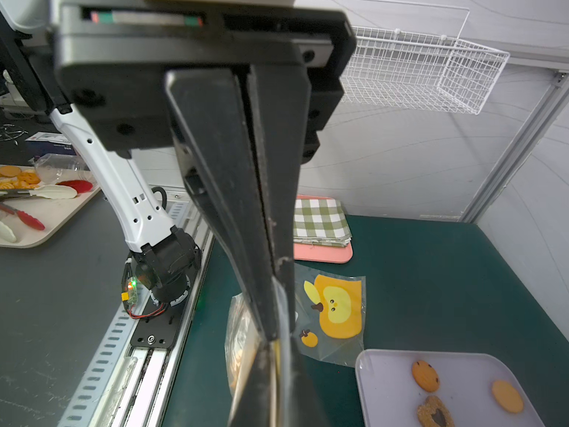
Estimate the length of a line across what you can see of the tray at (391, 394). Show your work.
Physical size ≈ 28.2 cm
Edges: (359, 393), (524, 393)
Size in the image = 524 − 359 = 165 px
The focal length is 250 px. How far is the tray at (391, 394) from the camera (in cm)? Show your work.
Depth = focal length × physical size / size in the image = 250 × 28.2 / 165 = 42.7 cm
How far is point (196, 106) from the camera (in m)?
0.075
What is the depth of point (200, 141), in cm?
7.6
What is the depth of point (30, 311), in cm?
43.6
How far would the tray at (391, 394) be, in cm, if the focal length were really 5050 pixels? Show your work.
Depth = focal length × physical size / size in the image = 5050 × 28.2 / 165 = 863.1 cm
